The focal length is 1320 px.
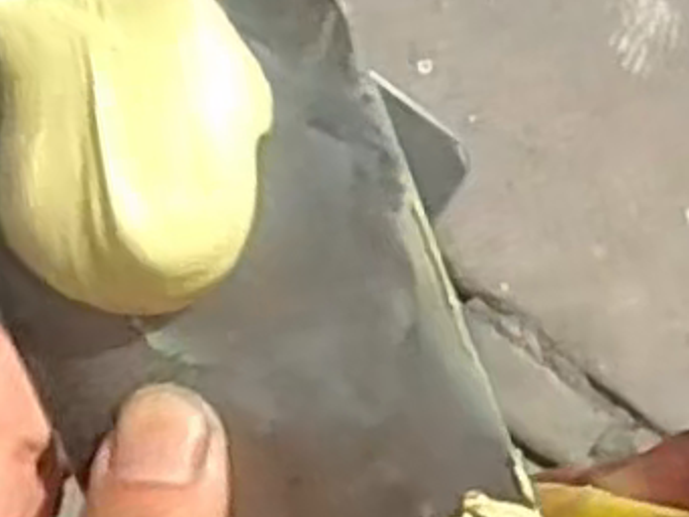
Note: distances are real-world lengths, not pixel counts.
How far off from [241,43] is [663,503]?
10.8 cm

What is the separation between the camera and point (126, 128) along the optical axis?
214 millimetres

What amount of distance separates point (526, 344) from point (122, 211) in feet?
2.023

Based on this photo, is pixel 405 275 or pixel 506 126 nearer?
pixel 405 275

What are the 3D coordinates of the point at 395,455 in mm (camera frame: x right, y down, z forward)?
(9, 35, 233)

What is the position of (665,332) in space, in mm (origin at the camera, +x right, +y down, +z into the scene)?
(197, 46, 796)

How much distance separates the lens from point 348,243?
22.8cm

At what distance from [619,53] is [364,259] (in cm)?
68.3

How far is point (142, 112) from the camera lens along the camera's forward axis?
0.214 metres

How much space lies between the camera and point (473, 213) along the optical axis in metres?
0.845

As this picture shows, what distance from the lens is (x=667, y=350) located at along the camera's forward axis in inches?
31.16

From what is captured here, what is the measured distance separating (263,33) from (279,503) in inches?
3.24

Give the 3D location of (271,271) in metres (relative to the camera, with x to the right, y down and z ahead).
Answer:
(-0.012, 0.002, 0.231)

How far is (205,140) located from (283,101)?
16 millimetres

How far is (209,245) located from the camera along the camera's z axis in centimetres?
21.9

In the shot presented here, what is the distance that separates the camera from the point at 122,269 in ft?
0.708

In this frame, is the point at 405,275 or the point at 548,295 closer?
the point at 405,275

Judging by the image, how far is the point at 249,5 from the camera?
8.65 inches

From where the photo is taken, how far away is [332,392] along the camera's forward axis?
0.763 ft

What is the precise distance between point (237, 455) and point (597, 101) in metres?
0.671
